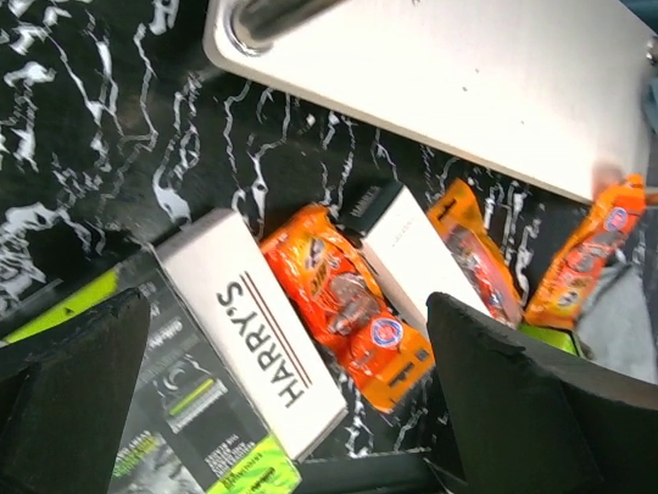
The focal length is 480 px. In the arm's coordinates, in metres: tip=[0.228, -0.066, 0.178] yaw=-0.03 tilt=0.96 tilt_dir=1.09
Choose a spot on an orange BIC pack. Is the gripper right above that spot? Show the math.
Orange BIC pack: pixel (317, 266)
Going straight down, the gripper lands at: (163, 263)
Offset right in the picture ≈ 0.117 m
Offset up in the picture ≈ -0.008 m
Picture right, in the arm's axes = (cos(yaw), sin(yaw)) = (cos(-0.03), sin(-0.03)) = (1.000, -0.030)
Picture up, in the arm's axes = (-sin(yaw), cos(yaw)) = (0.030, 1.000)
Move = offset right × picture right + offset up × picture up = 0.117 × (1.000, -0.030) + (-0.008) × (0.030, 1.000) = (0.117, -0.012) m
Target = tip + move = (0.228, -0.066) + (0.117, -0.012) = (0.345, -0.078) m
Length of the move = √(0.117² + (-0.012)²) = 0.118 m
Lined up (within 0.02 m)? 0.118 ≥ 0.02, so no
